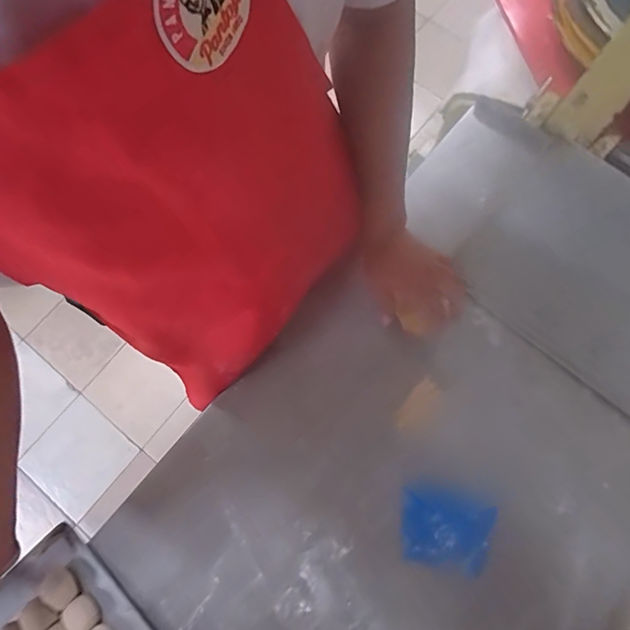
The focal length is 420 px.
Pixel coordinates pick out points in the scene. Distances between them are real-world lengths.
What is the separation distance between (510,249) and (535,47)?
0.489 m

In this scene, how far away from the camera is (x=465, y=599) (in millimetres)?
574

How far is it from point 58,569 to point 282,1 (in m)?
0.699

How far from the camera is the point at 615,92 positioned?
64.7 cm

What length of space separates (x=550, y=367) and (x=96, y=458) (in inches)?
53.48

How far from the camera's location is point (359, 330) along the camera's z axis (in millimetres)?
638

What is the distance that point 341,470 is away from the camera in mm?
607

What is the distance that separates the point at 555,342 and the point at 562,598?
356mm

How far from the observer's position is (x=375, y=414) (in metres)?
0.622

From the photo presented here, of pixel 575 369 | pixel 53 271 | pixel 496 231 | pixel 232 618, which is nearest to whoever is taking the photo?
pixel 53 271

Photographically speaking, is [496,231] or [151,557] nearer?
[151,557]

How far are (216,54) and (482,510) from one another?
0.634 meters

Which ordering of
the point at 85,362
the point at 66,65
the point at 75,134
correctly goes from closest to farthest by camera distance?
1. the point at 66,65
2. the point at 75,134
3. the point at 85,362

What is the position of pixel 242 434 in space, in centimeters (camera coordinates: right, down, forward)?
(-10.5, 17.4, 60.8)

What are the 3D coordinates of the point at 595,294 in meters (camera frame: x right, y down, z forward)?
(0.448, -0.033, 0.671)

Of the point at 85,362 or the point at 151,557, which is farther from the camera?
the point at 85,362

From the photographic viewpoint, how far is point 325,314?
25.24 inches

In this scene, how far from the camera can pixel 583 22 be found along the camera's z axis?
0.716 m

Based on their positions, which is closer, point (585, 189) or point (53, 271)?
point (53, 271)

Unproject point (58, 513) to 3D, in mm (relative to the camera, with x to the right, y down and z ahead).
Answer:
(-825, 639, 1351)

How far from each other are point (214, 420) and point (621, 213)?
2.406 ft

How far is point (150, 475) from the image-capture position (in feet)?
1.989

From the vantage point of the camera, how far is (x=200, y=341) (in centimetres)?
48.4
